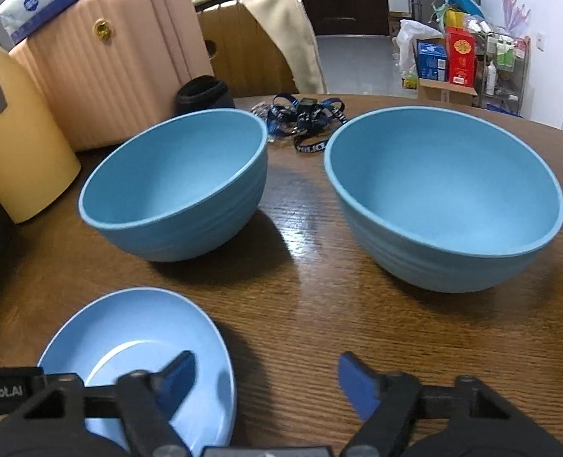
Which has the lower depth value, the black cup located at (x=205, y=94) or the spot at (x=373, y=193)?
The spot at (x=373, y=193).
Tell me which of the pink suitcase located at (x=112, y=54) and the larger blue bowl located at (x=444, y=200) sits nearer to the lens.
The larger blue bowl.
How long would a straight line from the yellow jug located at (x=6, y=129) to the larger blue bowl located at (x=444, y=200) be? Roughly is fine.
About 477 millimetres.
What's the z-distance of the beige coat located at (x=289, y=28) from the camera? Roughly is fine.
About 497 millimetres.
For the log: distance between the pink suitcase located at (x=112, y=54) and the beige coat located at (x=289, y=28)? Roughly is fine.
About 307 millimetres.
